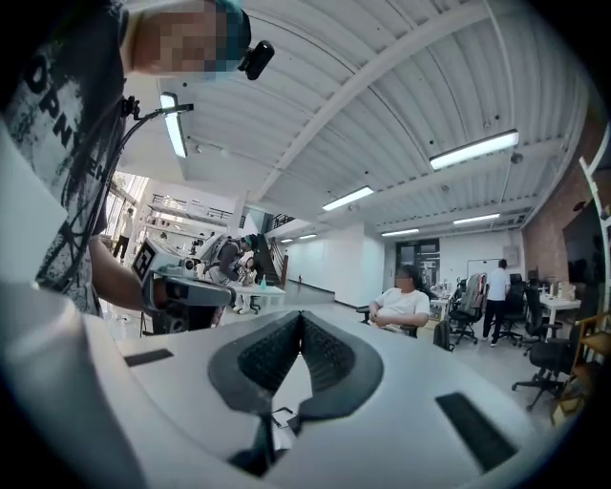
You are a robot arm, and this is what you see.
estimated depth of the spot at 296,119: 1.52 m
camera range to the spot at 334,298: 4.98 m
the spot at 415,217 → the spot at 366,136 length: 3.30 m
